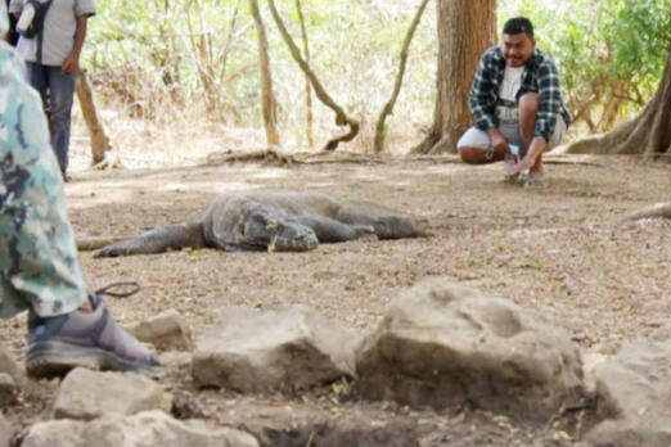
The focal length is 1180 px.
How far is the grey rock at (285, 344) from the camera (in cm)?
269.5
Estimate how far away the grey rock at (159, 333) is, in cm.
309.2
